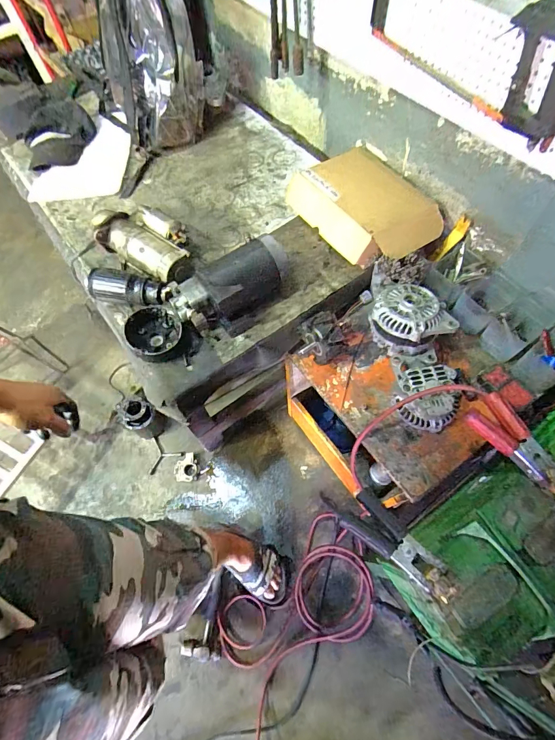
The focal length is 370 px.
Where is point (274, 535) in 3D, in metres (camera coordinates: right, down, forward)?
(-0.008, 0.510, 1.123)

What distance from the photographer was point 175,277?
0.814m

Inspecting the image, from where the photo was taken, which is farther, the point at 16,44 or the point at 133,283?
the point at 16,44

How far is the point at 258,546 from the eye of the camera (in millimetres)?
1065

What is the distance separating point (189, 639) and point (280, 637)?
0.820ft

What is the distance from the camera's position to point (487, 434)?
0.598 metres

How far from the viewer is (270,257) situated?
0.738 meters

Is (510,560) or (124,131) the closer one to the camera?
(510,560)

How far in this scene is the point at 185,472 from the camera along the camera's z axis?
47.71 inches

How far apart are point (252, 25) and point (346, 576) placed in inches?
62.36

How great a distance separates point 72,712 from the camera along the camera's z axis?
15.10 inches

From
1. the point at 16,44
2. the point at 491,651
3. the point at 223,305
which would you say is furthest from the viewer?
the point at 16,44

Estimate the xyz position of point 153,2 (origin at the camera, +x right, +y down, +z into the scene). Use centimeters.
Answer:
(-27.7, -82.0, 83.2)

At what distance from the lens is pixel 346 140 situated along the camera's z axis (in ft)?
3.202

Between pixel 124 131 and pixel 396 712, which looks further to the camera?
pixel 124 131

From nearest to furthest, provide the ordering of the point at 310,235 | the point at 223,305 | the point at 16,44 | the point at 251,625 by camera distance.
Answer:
the point at 223,305, the point at 310,235, the point at 251,625, the point at 16,44

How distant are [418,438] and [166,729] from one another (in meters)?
0.966

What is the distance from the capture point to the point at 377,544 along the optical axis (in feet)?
1.804

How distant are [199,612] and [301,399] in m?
0.659

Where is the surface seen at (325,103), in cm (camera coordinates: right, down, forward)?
(12.6, -69.2, 96.2)

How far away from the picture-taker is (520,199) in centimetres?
71.0

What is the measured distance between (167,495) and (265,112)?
1.261 metres

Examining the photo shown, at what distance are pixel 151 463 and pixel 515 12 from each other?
133.5cm
